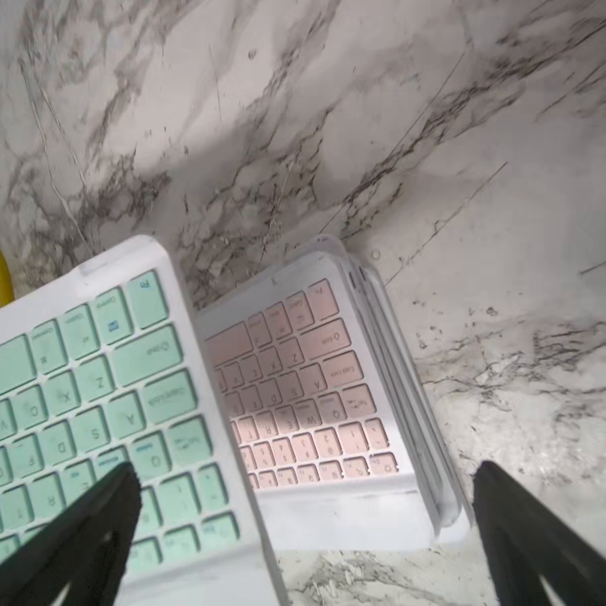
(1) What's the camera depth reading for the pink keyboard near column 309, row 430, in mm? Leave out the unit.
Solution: 200
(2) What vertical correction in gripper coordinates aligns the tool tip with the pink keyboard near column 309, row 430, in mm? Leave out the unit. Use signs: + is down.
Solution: 68
